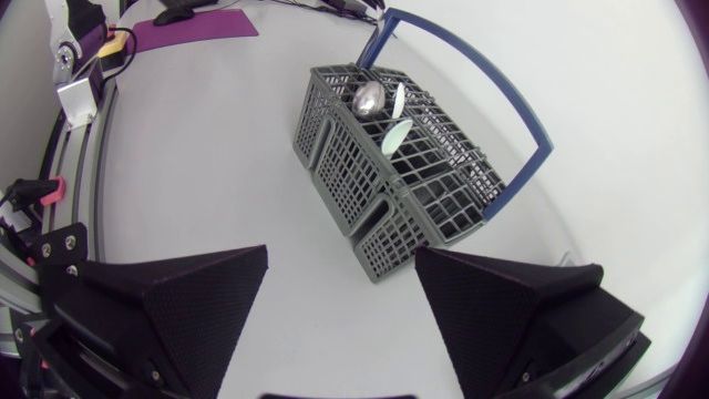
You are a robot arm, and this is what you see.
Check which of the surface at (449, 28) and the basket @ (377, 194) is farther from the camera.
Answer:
the surface at (449, 28)
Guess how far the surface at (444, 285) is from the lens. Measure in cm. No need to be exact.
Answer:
8 centimeters
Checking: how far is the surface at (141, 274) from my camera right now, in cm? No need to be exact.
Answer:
4 centimeters
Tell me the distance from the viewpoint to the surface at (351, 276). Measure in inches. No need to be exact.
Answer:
10 inches
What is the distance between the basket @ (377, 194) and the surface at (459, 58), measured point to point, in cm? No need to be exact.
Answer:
72 centimeters
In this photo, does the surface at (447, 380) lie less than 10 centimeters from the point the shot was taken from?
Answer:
no
